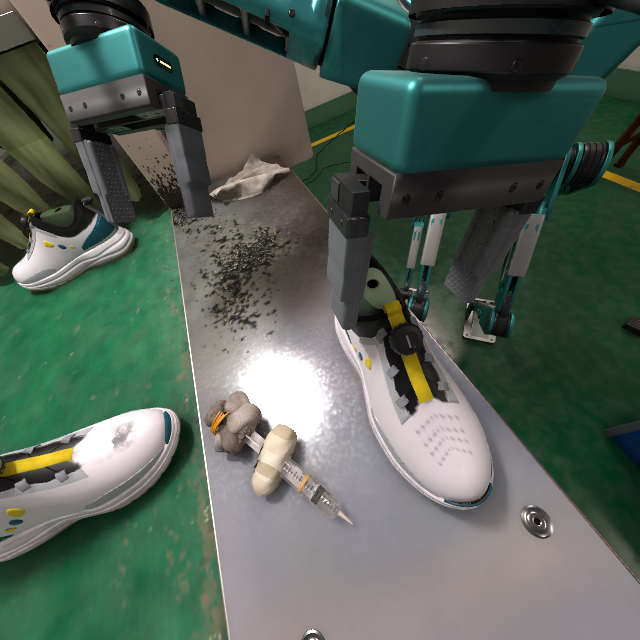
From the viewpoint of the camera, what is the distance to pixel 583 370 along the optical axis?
3.001 ft

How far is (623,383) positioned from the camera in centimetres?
87.0

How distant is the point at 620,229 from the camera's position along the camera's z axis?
119.2 centimetres

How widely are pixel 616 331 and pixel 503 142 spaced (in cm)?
133.7

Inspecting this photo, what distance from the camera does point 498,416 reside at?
0.237 metres

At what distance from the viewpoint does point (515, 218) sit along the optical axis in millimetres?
160

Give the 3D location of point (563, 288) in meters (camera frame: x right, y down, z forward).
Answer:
(1.031, -0.133, 1.094)

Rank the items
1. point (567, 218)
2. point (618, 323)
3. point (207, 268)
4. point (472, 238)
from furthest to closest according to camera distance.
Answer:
point (567, 218) → point (618, 323) → point (207, 268) → point (472, 238)

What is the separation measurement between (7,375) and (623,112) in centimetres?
306.8

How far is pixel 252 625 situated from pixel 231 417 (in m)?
0.152

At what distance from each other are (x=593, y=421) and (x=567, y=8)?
3.867ft

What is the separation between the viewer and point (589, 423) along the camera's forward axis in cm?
83.1

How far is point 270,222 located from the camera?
0.474m

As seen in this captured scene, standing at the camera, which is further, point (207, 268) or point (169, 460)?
point (207, 268)

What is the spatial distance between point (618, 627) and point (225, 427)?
30.8 cm

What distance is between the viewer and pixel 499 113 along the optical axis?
102mm

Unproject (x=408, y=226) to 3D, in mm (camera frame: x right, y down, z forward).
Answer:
(509, -538, 1487)

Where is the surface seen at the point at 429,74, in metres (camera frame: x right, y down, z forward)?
(0.041, -0.091, 0.096)

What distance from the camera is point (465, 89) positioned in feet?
0.304

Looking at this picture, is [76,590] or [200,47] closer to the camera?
[76,590]

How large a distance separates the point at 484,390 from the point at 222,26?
44.15 inches

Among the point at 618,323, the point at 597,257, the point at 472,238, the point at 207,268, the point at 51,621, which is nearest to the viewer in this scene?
the point at 472,238

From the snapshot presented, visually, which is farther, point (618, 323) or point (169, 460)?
point (618, 323)
